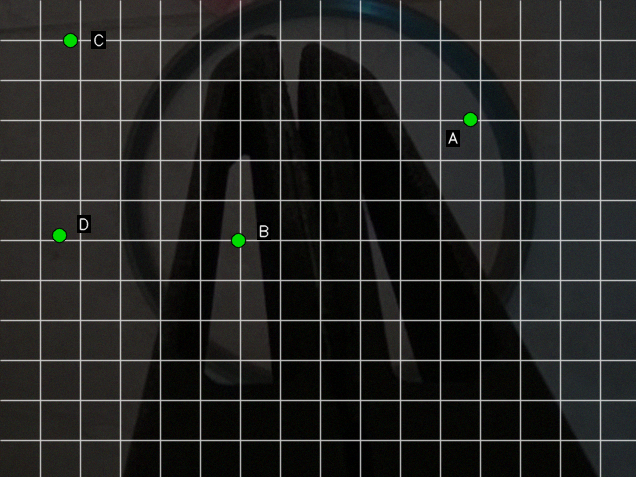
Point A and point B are 16.6 cm apart.
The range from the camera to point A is 63.1 cm.
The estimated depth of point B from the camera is 61.1 cm.
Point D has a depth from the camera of 61.3 cm.
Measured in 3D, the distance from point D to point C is 12.5 cm.
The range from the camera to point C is 61.1 cm.
